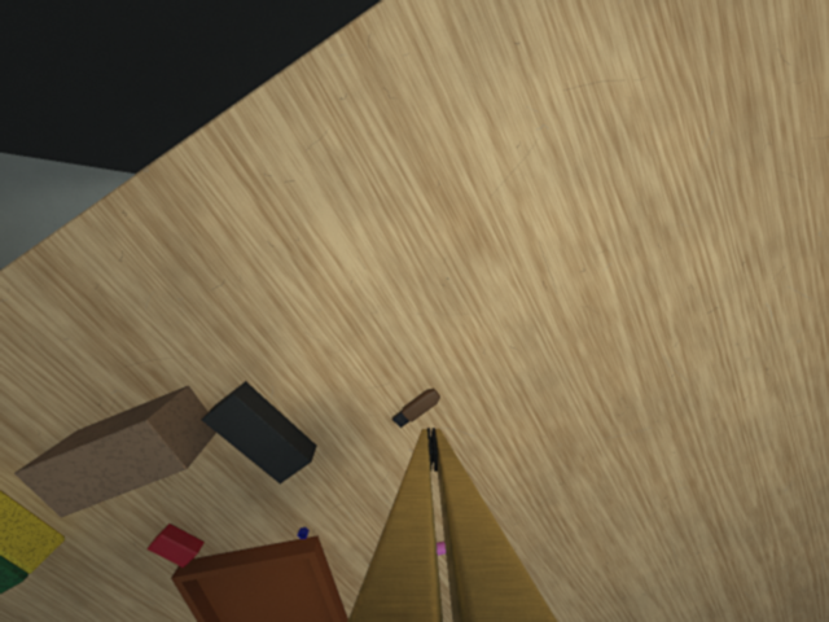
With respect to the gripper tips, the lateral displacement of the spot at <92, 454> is nine inches to the left.
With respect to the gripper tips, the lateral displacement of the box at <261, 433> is five inches to the left.
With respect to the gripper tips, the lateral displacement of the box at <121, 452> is eight inches to the left.
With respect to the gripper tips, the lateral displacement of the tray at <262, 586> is seven inches to the left.
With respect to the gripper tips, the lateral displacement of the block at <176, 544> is nine inches to the left.
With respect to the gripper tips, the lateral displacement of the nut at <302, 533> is five inches to the left.
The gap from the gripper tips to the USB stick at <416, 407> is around four inches.
